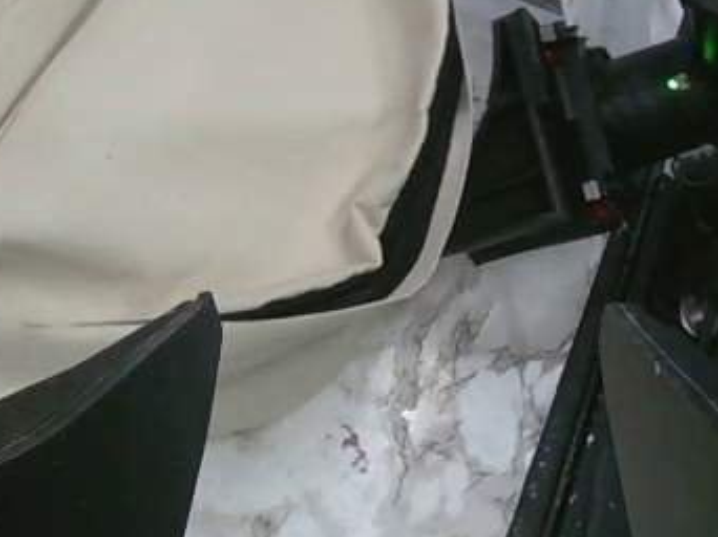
**Question:** Find the distance between the surface at 286,68 and the camera. Use cm.
**Answer:** 36.6 cm

**Question:** Is the surface at 666,95 more remote from the camera than the surface at 559,487? True or false?
**Answer:** False

**Question:** Kindly provide the distance between the surface at 70,156 and the surface at 108,7. Use cm.
**Answer:** 6.9 cm

